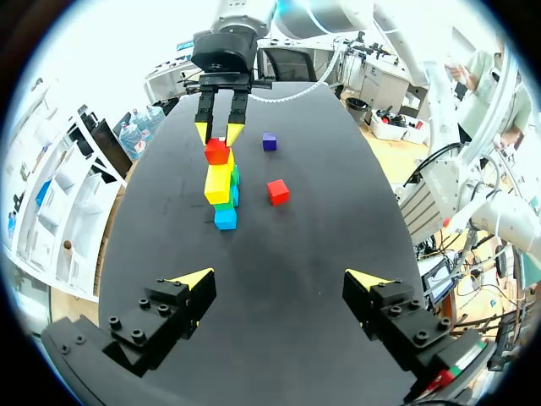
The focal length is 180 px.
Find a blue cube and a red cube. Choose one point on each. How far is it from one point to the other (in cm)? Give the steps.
Blue cube: at (224, 217), depth ~ 27.9 cm
Red cube: at (279, 194), depth ~ 30.3 cm
Difference across the image ~ 9.7 cm
Depth difference = 30.3 - 27.9 = 2.4 cm
Total distance = sqrt(difference across the image**2 + depth difference**2) = sqrt(9.7**2 + 2.4**2) = 10.0 cm
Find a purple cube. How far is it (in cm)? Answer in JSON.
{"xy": [269, 137], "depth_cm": 38.5}
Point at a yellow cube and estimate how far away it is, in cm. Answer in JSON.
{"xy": [218, 173], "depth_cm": 25.0}
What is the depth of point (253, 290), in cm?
24.7
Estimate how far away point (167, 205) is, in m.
0.330
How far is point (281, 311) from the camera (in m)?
0.229
